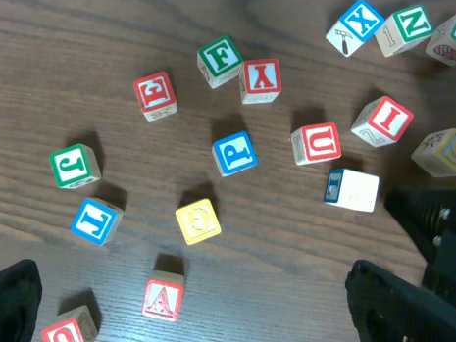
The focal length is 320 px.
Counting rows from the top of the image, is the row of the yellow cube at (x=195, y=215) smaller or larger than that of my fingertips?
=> smaller
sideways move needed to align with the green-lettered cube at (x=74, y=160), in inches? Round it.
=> left 4 inches
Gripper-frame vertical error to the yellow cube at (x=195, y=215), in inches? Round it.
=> down 3 inches
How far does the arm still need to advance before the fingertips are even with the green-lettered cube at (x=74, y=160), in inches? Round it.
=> 7 inches
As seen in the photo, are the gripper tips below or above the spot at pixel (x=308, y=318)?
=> above
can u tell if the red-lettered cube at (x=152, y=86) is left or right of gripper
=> left
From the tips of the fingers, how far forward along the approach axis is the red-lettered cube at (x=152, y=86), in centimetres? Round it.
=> 20 centimetres
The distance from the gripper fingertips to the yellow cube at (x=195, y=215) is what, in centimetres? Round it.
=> 17 centimetres
